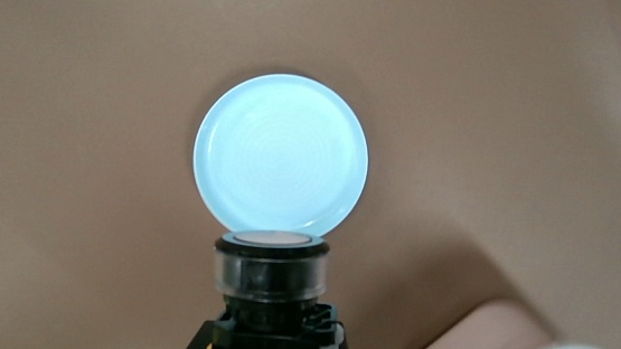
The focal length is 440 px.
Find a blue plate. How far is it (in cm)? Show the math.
Pixel: (280, 152)
Edges: (193, 148), (368, 159)
Size in the image = sqrt((368 - 193)^2 + (159 - 148)^2) = 175 px
True size: about 18.8 cm
Distance from the camera = focal length * true size / size in the image = 440 * 18.8 / 175 = 47.3 cm
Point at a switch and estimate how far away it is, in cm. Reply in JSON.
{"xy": [270, 293], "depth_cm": 12.5}
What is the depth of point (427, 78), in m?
0.463
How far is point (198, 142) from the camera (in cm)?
45.9
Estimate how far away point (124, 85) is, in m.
0.454
